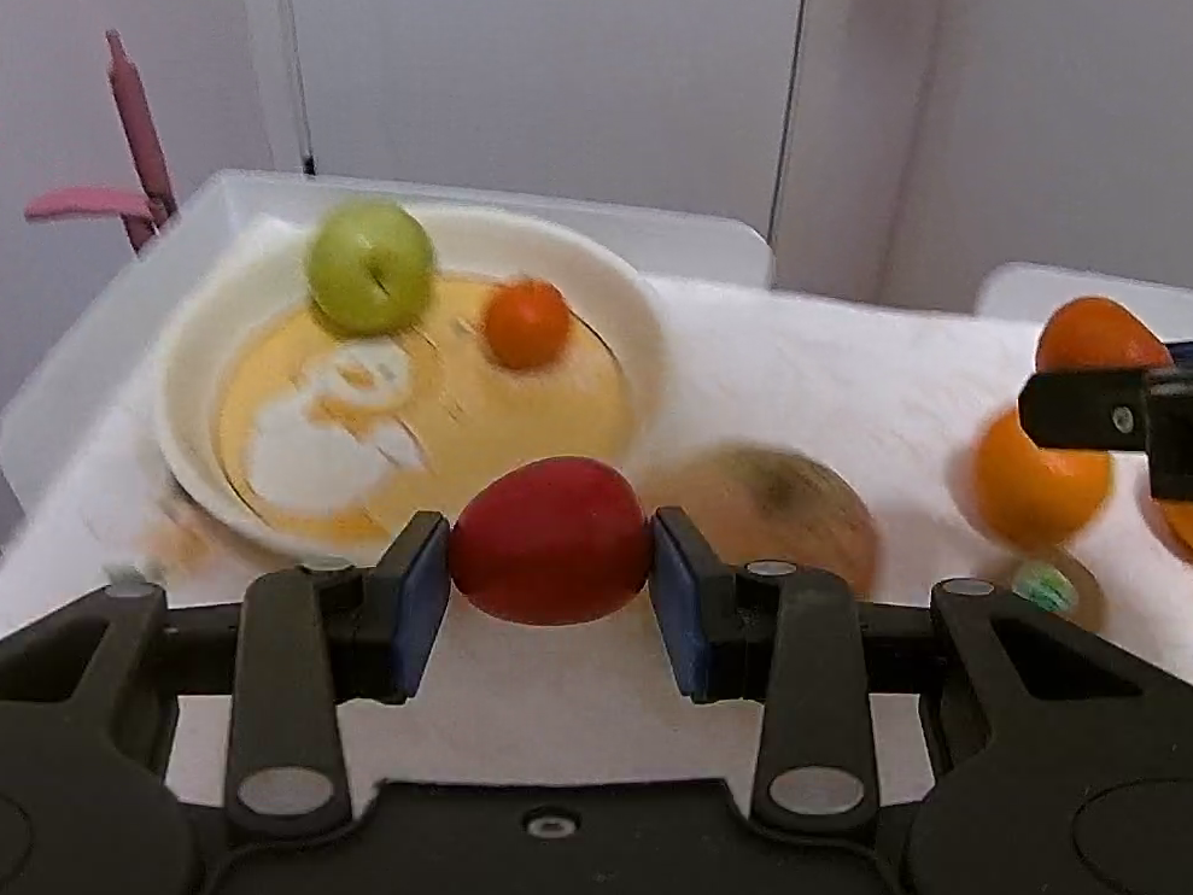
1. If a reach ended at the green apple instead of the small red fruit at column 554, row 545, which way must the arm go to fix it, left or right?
right
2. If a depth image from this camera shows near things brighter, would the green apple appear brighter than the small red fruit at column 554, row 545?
no
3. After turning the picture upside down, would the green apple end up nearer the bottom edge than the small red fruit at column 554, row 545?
yes
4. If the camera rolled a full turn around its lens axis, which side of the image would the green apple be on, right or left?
left
